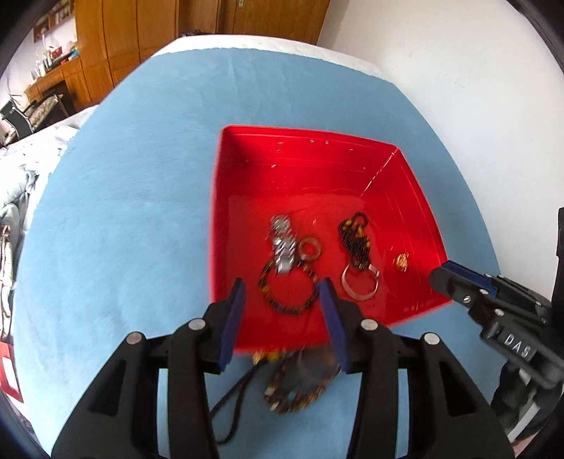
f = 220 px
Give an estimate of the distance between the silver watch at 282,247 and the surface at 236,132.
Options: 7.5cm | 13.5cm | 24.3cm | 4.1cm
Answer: 13.5cm
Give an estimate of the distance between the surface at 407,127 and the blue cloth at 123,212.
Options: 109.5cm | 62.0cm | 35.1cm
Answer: 62.0cm
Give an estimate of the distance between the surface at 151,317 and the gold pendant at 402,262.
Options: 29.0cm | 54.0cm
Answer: 29.0cm
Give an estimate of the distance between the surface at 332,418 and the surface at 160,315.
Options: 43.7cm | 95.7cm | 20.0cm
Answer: 20.0cm
